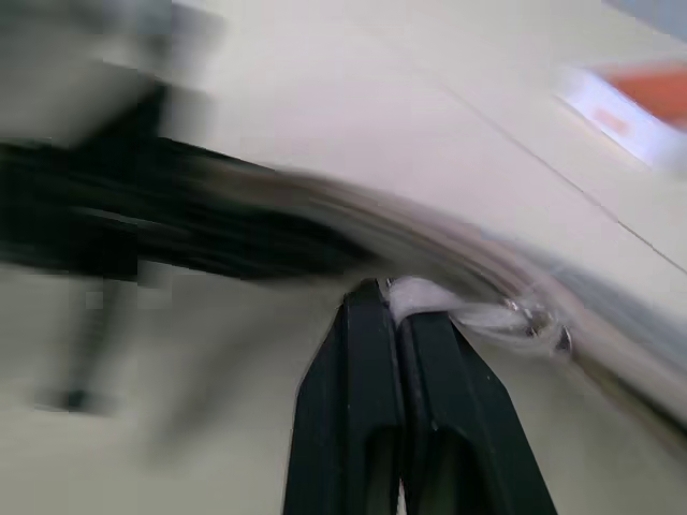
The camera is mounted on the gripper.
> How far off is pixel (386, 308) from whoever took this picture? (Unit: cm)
7.7 cm
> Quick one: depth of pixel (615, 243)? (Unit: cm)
24.5 cm
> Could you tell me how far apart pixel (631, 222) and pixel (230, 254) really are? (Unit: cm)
25.8 cm
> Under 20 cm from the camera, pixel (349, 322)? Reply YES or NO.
YES
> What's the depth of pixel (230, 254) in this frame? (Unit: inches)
4.2 in
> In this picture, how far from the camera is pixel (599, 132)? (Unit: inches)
12.5 in
